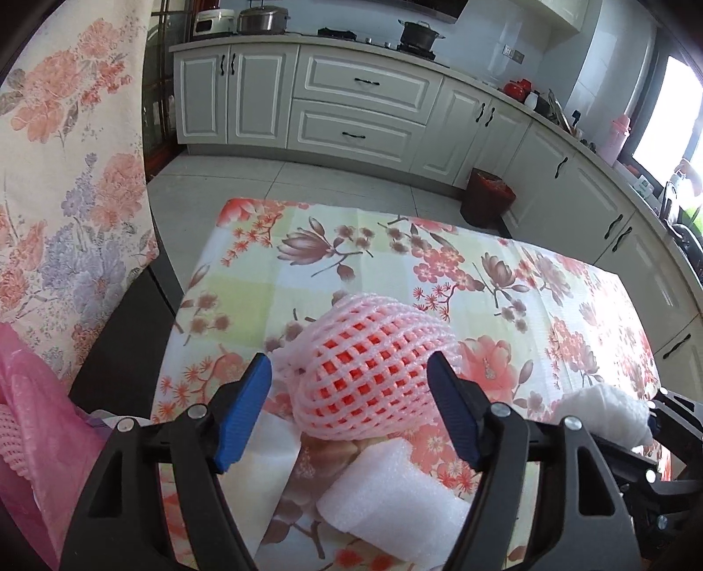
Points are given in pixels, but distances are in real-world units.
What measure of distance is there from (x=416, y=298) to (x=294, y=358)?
139 millimetres

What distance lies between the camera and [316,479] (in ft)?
0.45

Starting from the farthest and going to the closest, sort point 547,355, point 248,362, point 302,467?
point 547,355 → point 248,362 → point 302,467

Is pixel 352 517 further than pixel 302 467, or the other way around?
pixel 302 467

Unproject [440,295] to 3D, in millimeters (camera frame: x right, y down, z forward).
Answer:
(85, 6, 244)

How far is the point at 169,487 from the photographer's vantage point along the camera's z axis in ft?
0.35

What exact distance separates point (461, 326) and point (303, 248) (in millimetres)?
159

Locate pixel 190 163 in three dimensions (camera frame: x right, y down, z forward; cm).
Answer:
(-100.1, -78.8, 135.3)

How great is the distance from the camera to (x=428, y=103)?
1127 millimetres

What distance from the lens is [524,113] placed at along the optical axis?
3.443ft

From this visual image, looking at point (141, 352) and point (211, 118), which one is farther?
point (211, 118)

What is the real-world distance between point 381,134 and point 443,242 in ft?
4.20

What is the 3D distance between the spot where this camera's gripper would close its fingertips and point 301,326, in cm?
7.7

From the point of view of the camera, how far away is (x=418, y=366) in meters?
0.13

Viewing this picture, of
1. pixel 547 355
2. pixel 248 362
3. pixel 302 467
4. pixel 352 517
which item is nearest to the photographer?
pixel 352 517

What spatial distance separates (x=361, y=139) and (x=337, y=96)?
28.7cm

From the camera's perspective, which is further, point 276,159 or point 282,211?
point 276,159

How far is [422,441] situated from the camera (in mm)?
161

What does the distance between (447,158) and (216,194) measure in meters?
1.29

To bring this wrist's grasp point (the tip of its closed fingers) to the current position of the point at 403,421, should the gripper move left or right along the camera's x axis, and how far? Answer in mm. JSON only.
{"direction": "right", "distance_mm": 30}

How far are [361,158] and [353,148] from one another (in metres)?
0.08

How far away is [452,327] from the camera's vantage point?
0.22 m

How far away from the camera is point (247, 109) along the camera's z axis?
1.18 m

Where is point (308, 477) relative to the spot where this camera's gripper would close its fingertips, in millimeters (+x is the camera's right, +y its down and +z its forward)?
(-25, 80, 5)

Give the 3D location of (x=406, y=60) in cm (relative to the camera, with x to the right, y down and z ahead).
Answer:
(27.4, -110.6, 94.1)

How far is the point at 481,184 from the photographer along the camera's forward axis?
1296 millimetres

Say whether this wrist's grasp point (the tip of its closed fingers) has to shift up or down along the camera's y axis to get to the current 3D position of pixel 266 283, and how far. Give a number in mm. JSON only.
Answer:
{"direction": "up", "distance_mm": 39}
